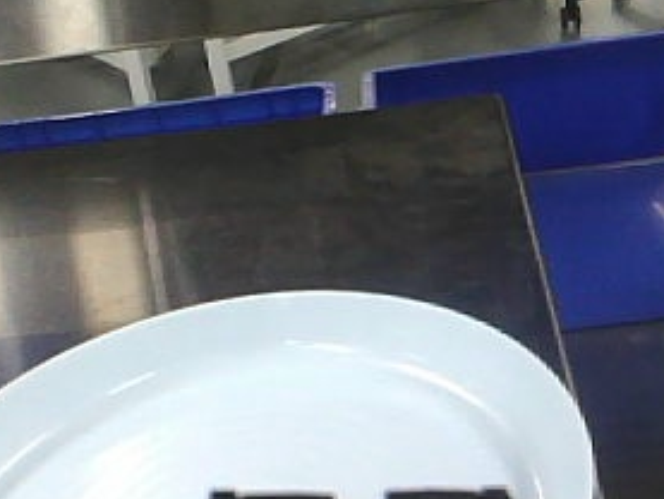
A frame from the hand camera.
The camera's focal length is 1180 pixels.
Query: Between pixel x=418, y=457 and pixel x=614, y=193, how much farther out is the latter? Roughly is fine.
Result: 77 cm.
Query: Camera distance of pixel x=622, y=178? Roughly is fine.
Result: 109 cm.
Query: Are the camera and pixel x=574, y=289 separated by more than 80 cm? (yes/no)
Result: Yes.
